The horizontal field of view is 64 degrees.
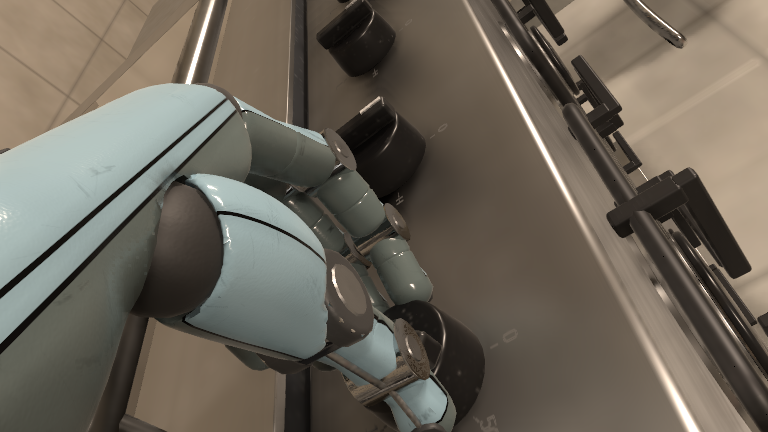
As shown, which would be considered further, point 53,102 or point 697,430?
point 53,102

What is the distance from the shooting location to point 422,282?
0.684ft

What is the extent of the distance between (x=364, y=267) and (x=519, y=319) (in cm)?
5.8

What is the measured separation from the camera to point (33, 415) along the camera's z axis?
0.063 m

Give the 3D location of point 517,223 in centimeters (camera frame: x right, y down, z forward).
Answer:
(4.9, 0.3, 22.7)

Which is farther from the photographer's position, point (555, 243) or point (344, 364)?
point (555, 243)

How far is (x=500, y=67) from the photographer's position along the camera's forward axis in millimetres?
296

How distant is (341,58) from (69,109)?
3.968 feet

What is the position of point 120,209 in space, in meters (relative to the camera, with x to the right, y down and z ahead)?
(-0.038, -0.001, 0.090)

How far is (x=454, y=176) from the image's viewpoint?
269 millimetres

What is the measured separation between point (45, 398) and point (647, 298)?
209 millimetres

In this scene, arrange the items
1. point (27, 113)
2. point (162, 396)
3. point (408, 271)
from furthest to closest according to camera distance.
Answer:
point (27, 113), point (162, 396), point (408, 271)

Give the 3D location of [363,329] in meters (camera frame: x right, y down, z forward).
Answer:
(-0.005, 0.026, 0.141)

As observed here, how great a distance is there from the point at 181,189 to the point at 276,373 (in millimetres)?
155

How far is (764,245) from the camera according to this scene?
36.31 inches

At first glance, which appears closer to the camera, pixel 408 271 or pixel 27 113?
pixel 408 271

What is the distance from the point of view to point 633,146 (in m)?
1.200

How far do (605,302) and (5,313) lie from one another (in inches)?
6.36

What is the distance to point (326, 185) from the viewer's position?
0.669ft

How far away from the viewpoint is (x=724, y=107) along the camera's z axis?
111.3cm

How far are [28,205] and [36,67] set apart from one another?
1.520 metres

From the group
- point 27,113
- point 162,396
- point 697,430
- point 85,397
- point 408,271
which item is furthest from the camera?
point 27,113

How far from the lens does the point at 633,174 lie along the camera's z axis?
111.2 cm
